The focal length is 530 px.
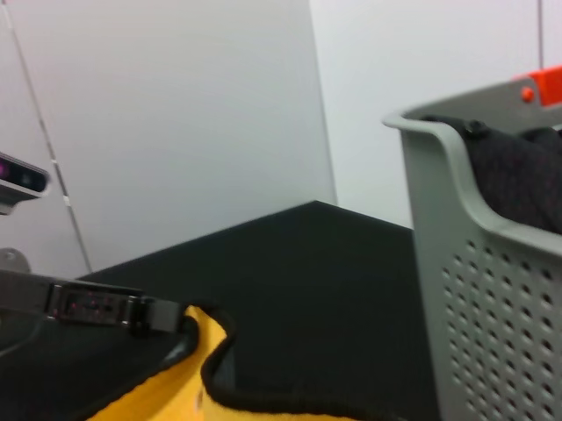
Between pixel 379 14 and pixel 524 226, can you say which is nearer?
pixel 524 226

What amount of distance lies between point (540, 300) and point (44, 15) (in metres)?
0.64

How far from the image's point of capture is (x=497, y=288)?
0.22m

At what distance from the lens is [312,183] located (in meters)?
0.89

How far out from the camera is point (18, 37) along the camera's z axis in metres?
0.64

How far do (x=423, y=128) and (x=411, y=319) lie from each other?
1.064 ft

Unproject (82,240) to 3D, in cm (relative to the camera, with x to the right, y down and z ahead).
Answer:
(-27.9, 3.9, 73.3)

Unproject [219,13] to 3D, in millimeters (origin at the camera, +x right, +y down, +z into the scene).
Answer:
(-94, -275, 741)

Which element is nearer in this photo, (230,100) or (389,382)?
(389,382)

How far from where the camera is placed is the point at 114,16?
678 millimetres

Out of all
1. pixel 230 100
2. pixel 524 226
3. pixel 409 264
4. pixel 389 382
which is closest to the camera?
pixel 524 226

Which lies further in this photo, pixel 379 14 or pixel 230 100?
pixel 230 100

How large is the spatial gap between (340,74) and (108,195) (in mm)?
373

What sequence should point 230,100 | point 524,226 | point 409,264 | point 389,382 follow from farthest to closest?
point 230,100 > point 409,264 > point 389,382 > point 524,226

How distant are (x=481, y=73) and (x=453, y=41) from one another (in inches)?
2.10

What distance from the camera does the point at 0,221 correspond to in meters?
0.68

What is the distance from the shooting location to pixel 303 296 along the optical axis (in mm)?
594

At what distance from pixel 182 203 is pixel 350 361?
0.41 metres

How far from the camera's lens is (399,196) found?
73.9 cm

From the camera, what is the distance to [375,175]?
0.78 metres

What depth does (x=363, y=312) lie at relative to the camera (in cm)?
53.6

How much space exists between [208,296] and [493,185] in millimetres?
476

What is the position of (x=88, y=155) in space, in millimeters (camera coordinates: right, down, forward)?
(-262, -74, 706)
